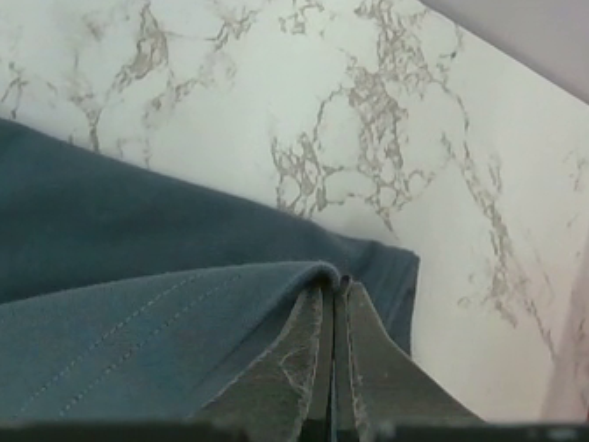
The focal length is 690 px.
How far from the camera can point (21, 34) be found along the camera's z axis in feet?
0.829

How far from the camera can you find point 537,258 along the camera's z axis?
32.2cm

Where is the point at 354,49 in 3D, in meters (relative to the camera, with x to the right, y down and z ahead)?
(0.027, -0.076, 0.301)

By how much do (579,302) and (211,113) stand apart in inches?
7.81

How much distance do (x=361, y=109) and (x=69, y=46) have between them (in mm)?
121

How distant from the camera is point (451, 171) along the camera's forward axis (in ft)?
1.018

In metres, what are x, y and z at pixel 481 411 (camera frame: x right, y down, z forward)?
(0.083, 0.084, 0.299)

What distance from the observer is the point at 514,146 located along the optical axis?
0.325 meters

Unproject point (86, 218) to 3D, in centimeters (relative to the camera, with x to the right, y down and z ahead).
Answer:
(-7.3, -0.1, 24.9)

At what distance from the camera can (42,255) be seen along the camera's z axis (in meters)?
0.244

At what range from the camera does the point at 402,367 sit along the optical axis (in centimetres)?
9.6

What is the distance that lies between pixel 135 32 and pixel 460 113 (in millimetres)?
149

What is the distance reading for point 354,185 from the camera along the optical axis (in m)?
0.292

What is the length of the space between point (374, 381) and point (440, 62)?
252 mm

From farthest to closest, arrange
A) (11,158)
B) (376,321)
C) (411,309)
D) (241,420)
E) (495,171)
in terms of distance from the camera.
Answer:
(495,171)
(411,309)
(11,158)
(376,321)
(241,420)

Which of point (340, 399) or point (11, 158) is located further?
point (11, 158)

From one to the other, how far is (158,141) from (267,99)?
0.049 m

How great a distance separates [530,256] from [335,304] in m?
0.217

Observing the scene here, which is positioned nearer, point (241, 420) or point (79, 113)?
point (241, 420)

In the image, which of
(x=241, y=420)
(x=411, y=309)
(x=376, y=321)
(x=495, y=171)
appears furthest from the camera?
(x=495, y=171)

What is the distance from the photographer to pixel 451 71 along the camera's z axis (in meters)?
0.318

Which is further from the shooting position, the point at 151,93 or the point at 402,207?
the point at 402,207

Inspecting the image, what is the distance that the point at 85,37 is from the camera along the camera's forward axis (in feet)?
0.855
